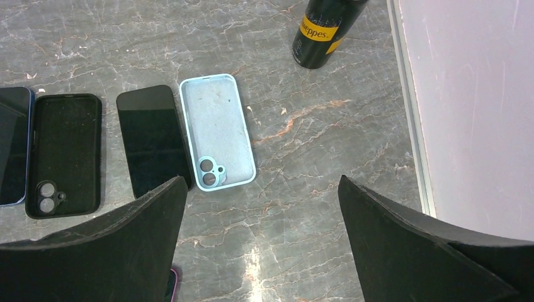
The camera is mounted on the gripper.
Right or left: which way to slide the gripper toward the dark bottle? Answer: Right, no doubt.
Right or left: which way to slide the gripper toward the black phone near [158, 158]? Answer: Left, no doubt.
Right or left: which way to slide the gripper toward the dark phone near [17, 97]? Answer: Left, no doubt.
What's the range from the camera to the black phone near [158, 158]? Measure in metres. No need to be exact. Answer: Somewhere near 0.34 metres.
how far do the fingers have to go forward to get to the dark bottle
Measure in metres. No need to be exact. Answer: 0.21 metres from the fingertips.
